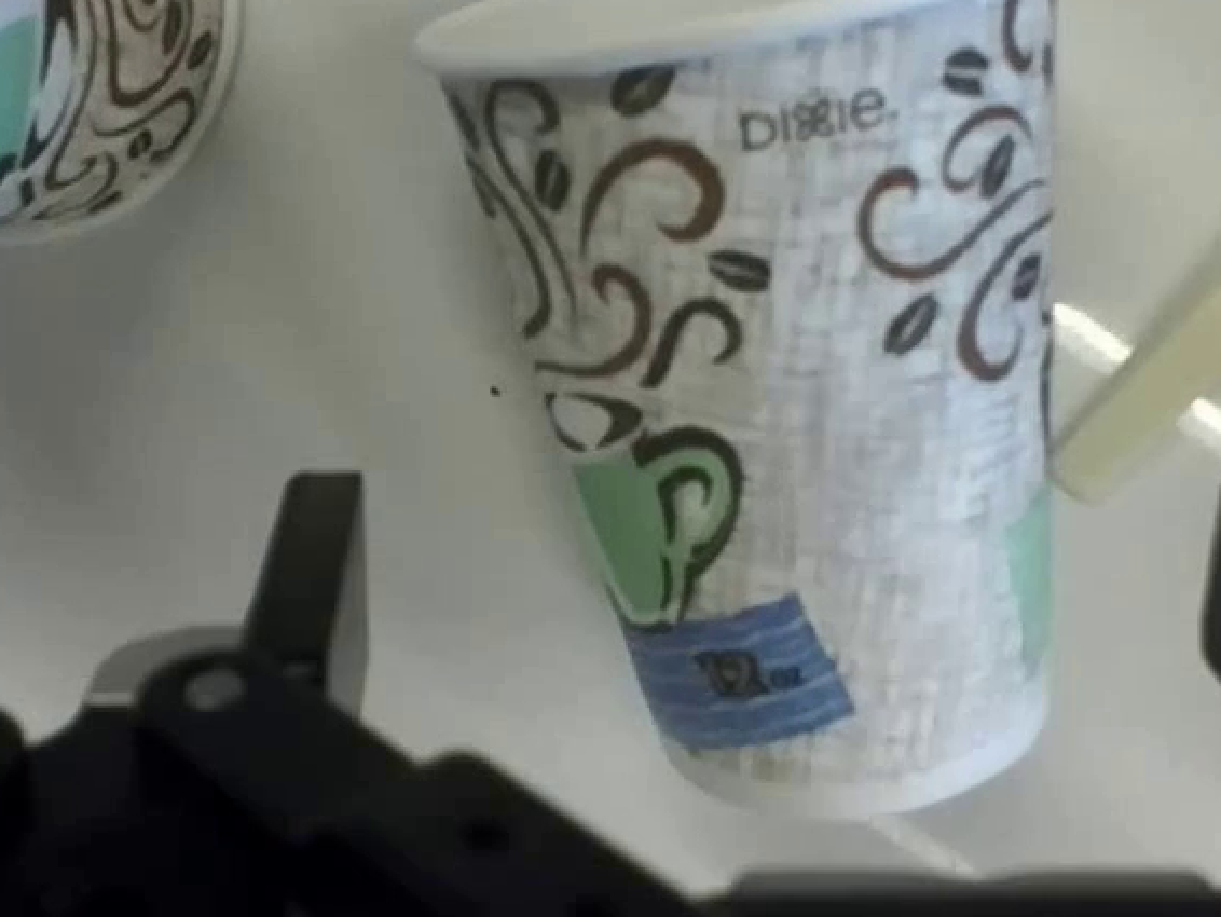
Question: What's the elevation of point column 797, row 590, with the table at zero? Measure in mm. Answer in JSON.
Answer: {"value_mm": 65}

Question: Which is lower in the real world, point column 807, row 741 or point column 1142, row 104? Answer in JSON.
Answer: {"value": "point column 1142, row 104"}

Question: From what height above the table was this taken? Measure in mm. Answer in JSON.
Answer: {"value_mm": 264}

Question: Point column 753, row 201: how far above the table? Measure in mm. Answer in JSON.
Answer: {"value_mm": 78}

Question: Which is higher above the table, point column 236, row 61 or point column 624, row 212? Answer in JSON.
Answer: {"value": "point column 624, row 212"}

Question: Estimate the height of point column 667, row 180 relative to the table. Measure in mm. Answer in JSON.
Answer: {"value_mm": 77}

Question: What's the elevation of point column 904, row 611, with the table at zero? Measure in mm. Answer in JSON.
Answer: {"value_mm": 63}

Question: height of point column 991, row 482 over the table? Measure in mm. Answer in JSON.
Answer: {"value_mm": 60}

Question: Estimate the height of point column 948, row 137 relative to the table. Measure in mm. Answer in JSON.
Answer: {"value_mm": 73}

